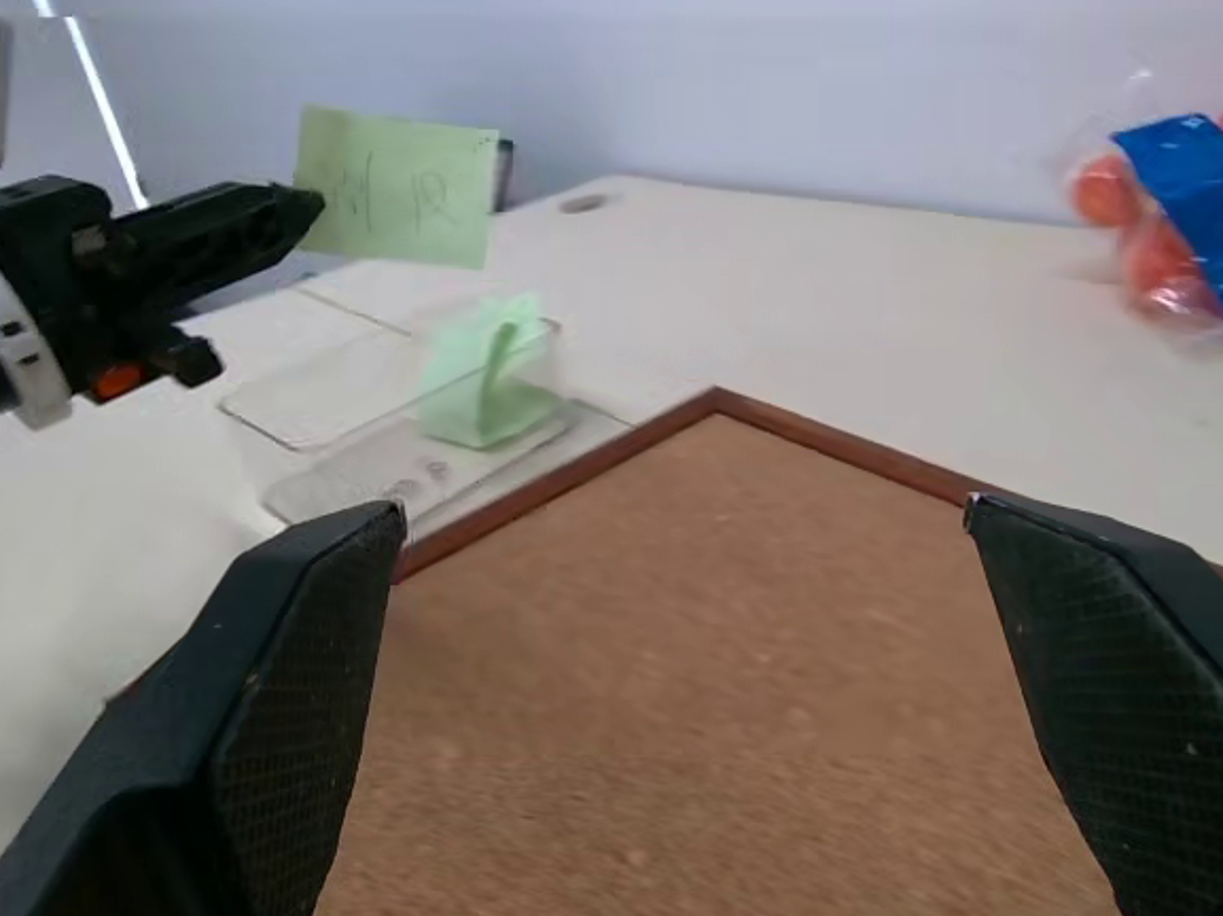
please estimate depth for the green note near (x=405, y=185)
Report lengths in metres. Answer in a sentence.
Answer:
The camera sees the green note near (x=405, y=185) at a depth of 0.299m.
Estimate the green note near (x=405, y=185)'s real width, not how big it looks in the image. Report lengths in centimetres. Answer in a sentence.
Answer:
Measured across, the green note near (x=405, y=185) comes to 4.9cm.
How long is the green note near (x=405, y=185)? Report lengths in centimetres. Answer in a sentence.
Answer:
At its longest, the green note near (x=405, y=185) measures roughly 7.1cm.
